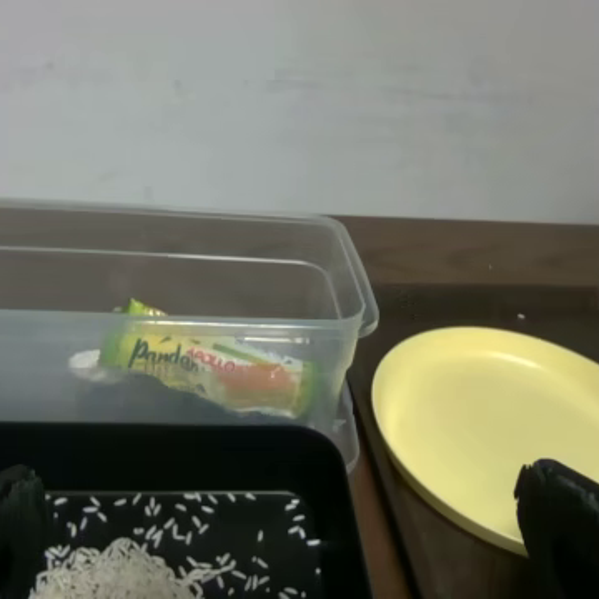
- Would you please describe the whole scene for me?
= A black tray holding white, rice-like grains sits in front of a clear plastic container with a packaged snack in it. To the right, a pale yellow plate rests on a dark surface, and a plain light-coloured wall is behind everything. Dark gripper fingers show at the lower left and right edges.
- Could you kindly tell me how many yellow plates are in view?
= One yellow plate.
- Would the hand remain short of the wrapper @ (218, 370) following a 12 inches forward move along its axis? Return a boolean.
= false
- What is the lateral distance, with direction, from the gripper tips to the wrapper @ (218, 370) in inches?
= left: 1.1
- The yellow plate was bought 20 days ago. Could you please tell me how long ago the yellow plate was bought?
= 20 days ago.
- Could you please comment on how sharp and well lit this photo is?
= The photo is slightly soft and rather dimly lit, though the main objects are still clear.
